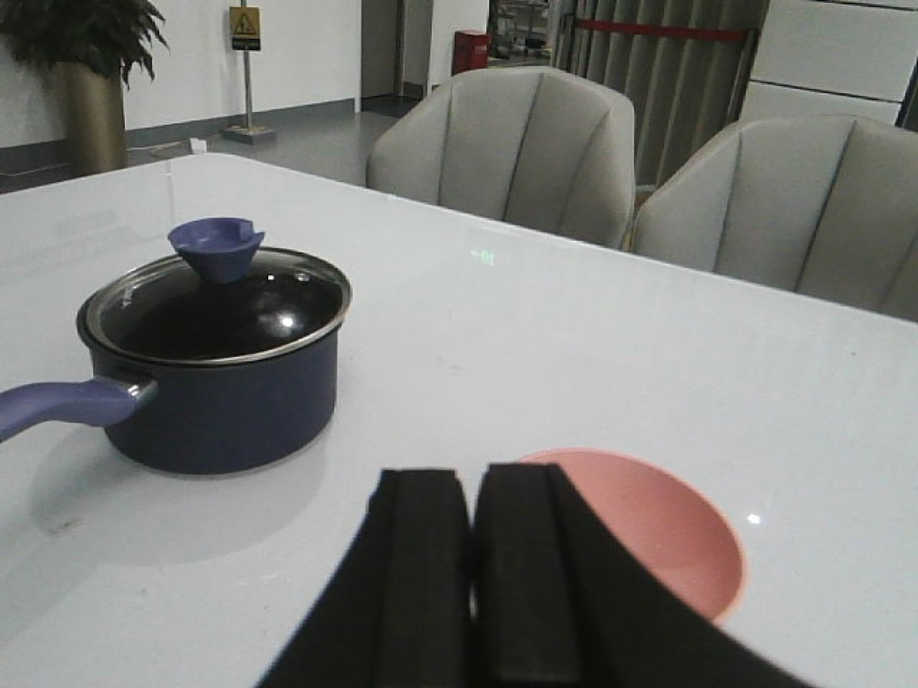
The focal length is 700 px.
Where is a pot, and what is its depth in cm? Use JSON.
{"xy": [211, 343], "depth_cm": 43.9}
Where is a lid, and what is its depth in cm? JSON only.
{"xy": [227, 300], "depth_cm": 47.4}
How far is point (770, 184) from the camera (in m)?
1.076
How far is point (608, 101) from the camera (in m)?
1.178
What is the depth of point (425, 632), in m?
0.075
